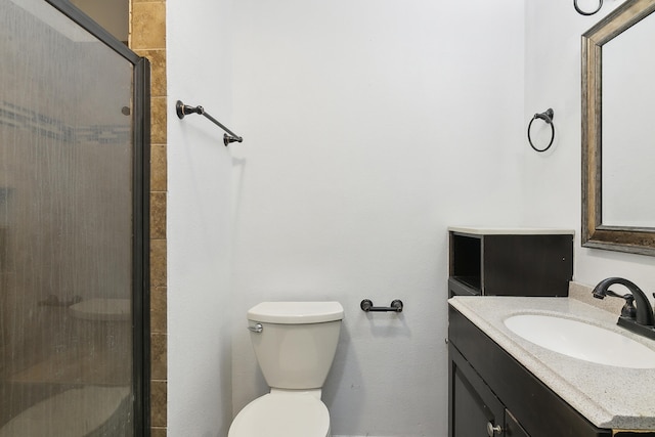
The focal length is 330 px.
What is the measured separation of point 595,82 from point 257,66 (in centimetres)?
142

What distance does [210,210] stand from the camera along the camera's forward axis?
1436 mm

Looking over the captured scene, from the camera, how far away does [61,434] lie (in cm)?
75

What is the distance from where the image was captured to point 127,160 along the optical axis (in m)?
1.00

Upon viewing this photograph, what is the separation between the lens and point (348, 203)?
167cm

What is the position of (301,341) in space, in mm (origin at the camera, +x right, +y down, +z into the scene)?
(-113, 532, 1450)

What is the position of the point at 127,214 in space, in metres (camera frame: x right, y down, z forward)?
(-0.60, -0.01, 1.01)

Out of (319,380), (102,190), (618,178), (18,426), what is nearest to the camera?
(18,426)

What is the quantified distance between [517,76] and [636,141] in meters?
0.77

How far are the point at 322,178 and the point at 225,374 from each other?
1.07m

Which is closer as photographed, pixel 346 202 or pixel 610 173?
pixel 610 173

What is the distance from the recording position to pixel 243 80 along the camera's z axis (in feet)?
5.52

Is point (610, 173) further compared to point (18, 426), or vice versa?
point (610, 173)

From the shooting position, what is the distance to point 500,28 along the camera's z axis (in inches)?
64.3

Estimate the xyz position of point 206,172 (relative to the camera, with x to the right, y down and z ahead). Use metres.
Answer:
(-0.51, -0.19, 1.40)

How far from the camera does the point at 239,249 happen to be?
5.55ft

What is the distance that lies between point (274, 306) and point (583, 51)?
1.59m

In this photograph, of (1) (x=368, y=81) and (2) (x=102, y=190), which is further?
(1) (x=368, y=81)

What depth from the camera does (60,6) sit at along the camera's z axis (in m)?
0.74

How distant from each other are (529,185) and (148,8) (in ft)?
5.61

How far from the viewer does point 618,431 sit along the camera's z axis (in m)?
0.50

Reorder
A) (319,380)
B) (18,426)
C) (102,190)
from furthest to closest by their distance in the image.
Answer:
(319,380) → (102,190) → (18,426)

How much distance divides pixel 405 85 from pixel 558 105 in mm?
659
